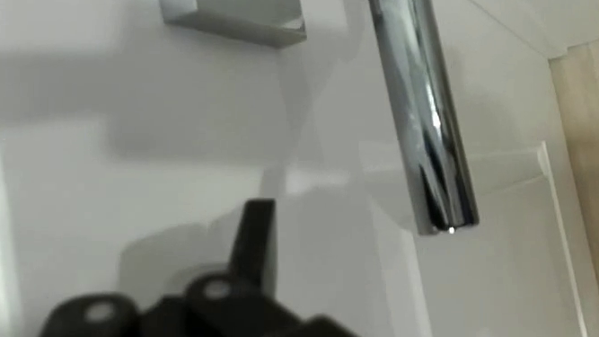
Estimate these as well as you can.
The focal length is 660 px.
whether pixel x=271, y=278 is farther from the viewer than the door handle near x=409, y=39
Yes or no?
No.
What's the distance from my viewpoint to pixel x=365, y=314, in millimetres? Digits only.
272
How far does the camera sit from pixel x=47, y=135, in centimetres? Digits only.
15
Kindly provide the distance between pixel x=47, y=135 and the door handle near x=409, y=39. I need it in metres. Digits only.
0.10
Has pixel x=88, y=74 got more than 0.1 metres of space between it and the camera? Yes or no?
Yes.
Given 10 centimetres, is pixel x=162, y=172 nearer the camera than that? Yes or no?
No.
